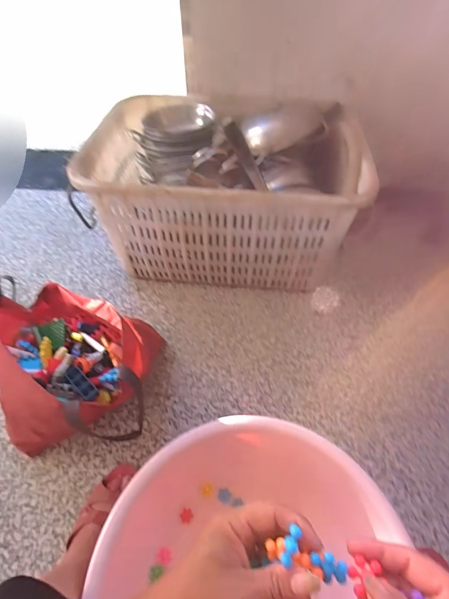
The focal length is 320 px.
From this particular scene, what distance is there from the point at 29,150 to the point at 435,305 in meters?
1.697

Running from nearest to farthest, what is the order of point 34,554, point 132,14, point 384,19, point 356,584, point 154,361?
1. point 356,584
2. point 34,554
3. point 154,361
4. point 384,19
5. point 132,14

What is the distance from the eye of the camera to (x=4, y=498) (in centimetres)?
67.3

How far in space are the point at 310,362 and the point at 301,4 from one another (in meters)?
0.923

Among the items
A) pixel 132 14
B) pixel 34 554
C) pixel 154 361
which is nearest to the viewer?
pixel 34 554

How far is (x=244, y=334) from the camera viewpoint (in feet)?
2.974

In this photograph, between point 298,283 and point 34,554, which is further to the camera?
point 298,283

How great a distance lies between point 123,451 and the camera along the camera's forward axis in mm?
729

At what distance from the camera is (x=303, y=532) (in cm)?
23.9

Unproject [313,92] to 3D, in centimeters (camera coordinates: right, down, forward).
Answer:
(26.9, -62.8, 97.5)

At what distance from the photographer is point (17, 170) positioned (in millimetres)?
1470

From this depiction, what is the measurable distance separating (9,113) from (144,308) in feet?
4.530

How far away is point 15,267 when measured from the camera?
3.462ft

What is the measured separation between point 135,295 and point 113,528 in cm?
62.5

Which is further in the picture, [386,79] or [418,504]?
[386,79]

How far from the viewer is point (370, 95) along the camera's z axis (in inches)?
41.61

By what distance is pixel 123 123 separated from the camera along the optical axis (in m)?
0.967

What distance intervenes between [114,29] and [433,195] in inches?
81.46

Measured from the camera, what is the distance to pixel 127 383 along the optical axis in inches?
21.28

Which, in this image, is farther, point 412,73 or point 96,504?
point 412,73

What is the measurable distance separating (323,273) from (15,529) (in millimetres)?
934

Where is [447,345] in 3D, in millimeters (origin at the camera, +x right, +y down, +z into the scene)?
(618, 126, 889)

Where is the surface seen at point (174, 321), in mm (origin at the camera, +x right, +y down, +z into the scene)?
(-147, 63, 937)
